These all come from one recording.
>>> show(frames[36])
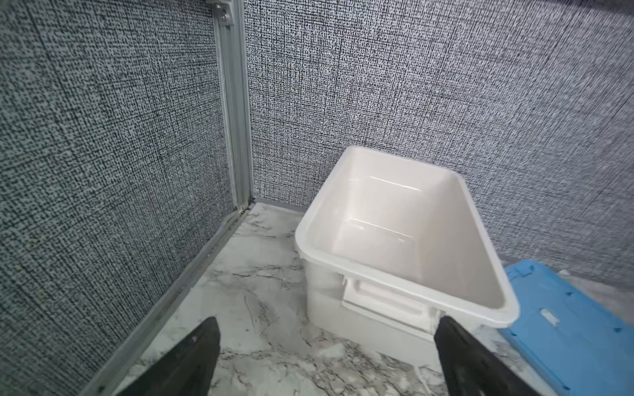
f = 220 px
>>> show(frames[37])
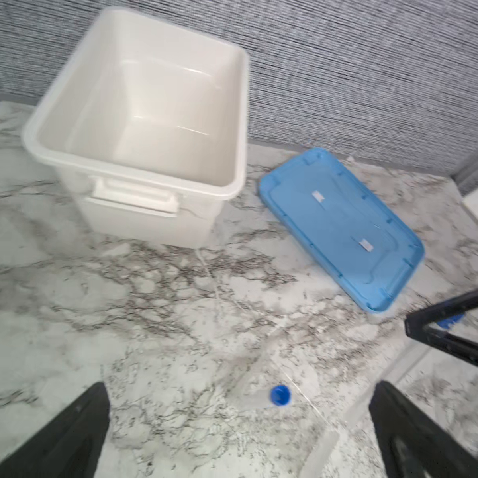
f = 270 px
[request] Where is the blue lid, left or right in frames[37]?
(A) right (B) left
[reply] (A) right
